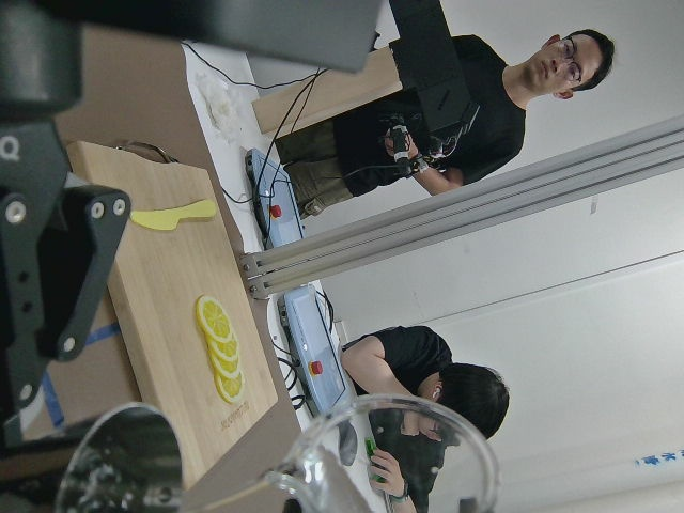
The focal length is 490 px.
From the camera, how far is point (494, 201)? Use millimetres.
~641 millimetres.
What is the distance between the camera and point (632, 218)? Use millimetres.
~2383 millimetres.
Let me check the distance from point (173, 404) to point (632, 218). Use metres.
~2.494 metres.
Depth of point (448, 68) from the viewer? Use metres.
~1.229 metres.
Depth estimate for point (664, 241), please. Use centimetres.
~236.4 centimetres.
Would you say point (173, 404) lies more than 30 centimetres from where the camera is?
Yes.
